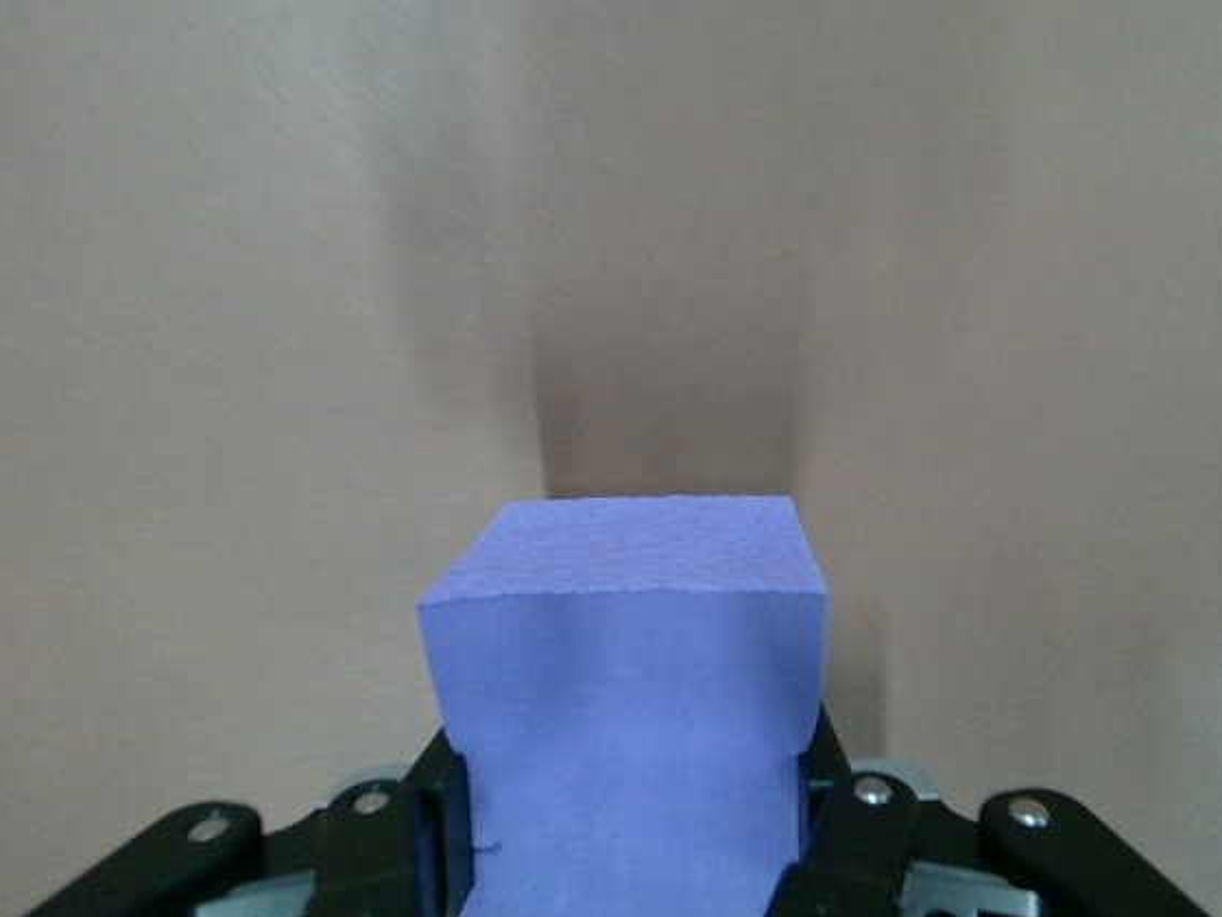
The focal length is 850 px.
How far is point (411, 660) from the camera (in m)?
0.209
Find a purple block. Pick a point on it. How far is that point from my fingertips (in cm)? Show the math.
Where the fingertips would meet: at (643, 712), depth: about 16.4 cm
Purple block: at (629, 647), depth: about 11.9 cm
Ahead = object depth - fingertip depth = 11.9 - 16.4 = -4.5 cm
Right of the fingertips: about 0.1 cm
Down from the fingertips: about -2.6 cm
Straight-line distance = sqrt(ahead^2 + right^2 + down^2) = sqrt((-4.5)^2 + 0.1^2 + (-2.6)^2) = 5.2 cm
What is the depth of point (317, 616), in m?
0.204
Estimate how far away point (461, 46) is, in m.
0.185
